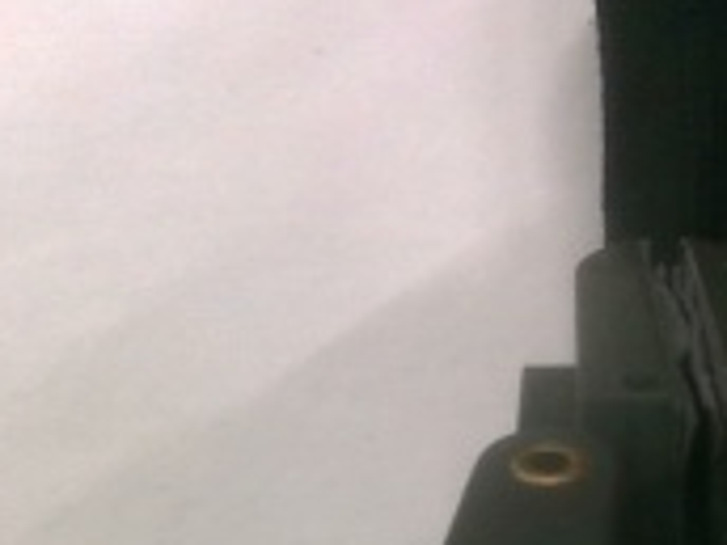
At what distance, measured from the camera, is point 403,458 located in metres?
0.118

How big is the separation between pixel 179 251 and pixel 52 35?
0.143ft

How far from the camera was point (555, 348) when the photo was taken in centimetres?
12.1

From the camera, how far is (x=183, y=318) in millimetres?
130

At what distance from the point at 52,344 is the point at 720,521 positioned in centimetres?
9.0

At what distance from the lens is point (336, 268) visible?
0.131 meters

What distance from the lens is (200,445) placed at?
0.122 m

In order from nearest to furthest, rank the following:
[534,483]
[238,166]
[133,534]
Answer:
[534,483] < [133,534] < [238,166]

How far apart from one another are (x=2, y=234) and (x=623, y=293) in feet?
0.286

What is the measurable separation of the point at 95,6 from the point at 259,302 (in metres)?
0.059

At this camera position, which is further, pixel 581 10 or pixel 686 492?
pixel 581 10

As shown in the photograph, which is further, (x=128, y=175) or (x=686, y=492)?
(x=128, y=175)

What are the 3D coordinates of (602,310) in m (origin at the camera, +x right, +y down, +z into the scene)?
(0.024, 0.004, 0.090)

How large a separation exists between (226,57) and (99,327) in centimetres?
4.6

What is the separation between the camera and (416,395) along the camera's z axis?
0.122 m

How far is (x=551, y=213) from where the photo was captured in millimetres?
131

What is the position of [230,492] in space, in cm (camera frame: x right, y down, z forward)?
(-1.5, 2.7, 11.9)

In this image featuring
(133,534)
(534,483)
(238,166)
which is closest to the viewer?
(534,483)

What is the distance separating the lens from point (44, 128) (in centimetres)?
14.5

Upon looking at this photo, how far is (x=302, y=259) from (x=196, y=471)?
3.1 centimetres

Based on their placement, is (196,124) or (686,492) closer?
(686,492)

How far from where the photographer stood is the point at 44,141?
144 mm

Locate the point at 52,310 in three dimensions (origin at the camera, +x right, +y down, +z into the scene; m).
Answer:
(-0.039, 0.005, 0.132)
